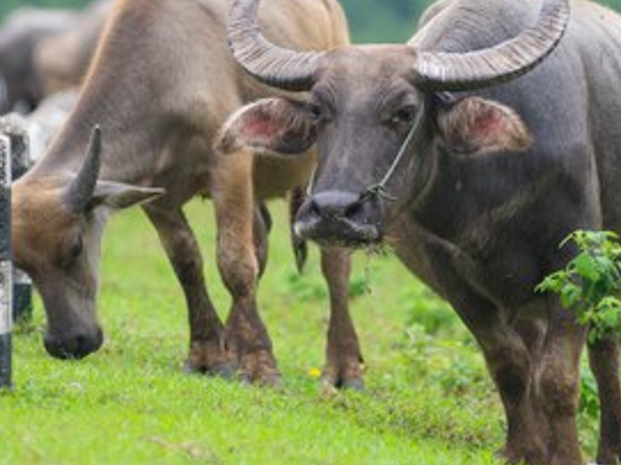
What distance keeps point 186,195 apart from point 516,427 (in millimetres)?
3902

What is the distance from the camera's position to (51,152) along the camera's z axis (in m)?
22.6

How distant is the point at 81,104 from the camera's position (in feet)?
76.0

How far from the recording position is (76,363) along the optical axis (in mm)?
22087

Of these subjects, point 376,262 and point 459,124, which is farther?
point 376,262

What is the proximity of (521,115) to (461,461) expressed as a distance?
149cm

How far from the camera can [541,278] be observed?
2004 centimetres

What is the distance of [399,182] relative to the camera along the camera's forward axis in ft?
61.6

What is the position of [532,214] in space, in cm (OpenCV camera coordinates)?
(90, -7, 1985)

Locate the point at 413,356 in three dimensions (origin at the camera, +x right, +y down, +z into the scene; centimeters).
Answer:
(53, 64, 2524)

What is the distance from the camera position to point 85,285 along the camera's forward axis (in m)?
21.7

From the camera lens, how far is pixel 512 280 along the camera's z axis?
20062 millimetres

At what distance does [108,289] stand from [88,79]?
7481mm

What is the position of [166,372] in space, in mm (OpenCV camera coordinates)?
(-674, 652, 22818)

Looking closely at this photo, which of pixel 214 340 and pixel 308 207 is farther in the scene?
pixel 214 340

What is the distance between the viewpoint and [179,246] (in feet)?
78.9

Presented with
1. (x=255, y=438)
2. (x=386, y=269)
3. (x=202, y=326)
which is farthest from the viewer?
(x=386, y=269)

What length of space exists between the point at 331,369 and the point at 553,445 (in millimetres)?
4609

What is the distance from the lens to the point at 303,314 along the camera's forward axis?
99.4 feet

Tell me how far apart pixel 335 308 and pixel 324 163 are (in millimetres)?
5517

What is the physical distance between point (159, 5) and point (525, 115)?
14.4 ft

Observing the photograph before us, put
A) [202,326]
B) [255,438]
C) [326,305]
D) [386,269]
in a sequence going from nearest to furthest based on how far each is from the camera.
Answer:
[255,438] → [202,326] → [326,305] → [386,269]

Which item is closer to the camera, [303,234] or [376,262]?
[303,234]
